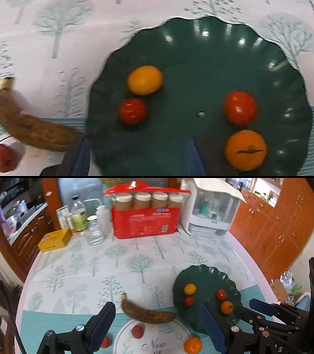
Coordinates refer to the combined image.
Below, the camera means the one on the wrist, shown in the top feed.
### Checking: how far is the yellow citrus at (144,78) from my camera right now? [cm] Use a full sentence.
The depth of the yellow citrus at (144,78) is 30.0 cm.

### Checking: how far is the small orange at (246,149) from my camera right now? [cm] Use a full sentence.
The depth of the small orange at (246,149) is 23.7 cm.

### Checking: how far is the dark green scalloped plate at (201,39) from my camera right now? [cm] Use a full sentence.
The depth of the dark green scalloped plate at (201,39) is 33.4 cm.

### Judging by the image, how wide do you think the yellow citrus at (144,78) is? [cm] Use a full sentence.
The breadth of the yellow citrus at (144,78) is about 4.1 cm.

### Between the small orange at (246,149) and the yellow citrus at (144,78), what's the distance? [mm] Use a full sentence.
The distance separating the small orange at (246,149) and the yellow citrus at (144,78) is roughly 129 mm.

